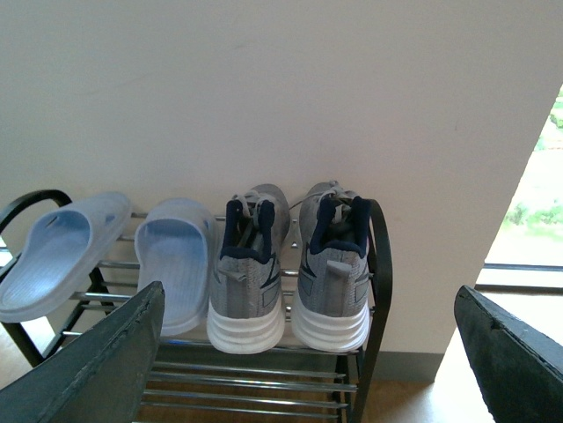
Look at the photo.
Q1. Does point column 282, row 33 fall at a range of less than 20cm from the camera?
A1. no

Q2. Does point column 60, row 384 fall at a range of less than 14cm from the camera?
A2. yes

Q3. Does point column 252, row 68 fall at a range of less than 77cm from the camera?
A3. yes

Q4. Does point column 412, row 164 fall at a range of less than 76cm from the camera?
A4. yes

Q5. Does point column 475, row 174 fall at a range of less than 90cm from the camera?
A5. yes

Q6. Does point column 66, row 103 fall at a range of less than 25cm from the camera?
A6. no

